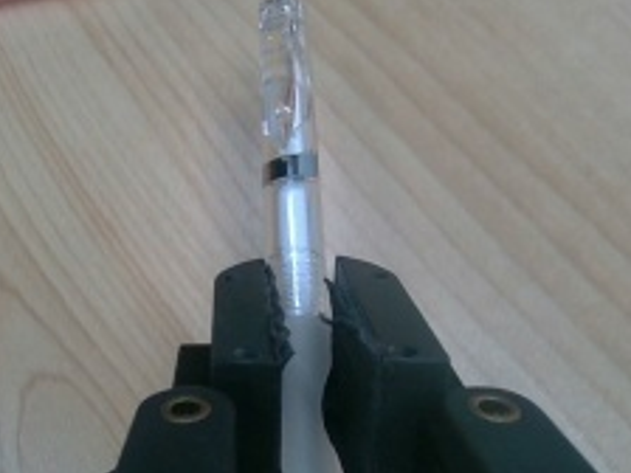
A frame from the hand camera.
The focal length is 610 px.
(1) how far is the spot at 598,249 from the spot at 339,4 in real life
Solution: Somewhere around 4.2 inches.
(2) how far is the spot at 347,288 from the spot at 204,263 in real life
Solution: Somewhere around 2.5 inches.
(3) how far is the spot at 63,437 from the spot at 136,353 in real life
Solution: Somewhere around 1.0 inches.
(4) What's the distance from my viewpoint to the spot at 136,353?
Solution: About 5.4 inches from the camera.
